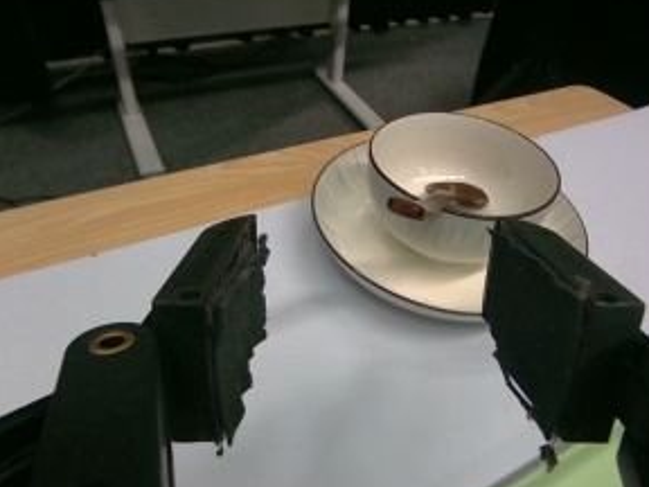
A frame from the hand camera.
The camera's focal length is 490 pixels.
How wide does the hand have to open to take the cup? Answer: Approx. 10.9 cm
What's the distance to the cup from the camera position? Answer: Approx. 33.7 cm
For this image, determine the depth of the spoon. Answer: Approx. 26.1 cm
